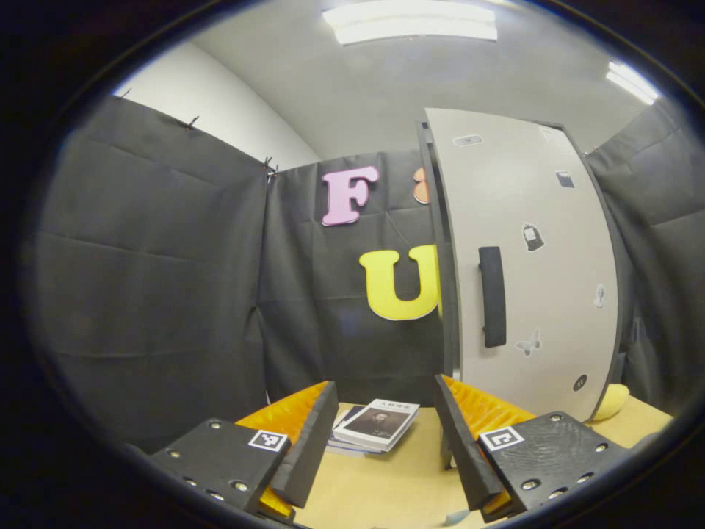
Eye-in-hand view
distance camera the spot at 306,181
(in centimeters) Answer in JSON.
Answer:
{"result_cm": 42.9}
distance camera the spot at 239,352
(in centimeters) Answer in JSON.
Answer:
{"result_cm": 31.8}
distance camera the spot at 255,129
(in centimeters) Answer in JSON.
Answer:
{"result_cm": 58.3}
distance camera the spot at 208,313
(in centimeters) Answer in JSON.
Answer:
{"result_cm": 29.5}
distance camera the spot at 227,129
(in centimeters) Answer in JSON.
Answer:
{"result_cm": 47.9}
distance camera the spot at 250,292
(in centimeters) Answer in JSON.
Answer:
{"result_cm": 36.8}
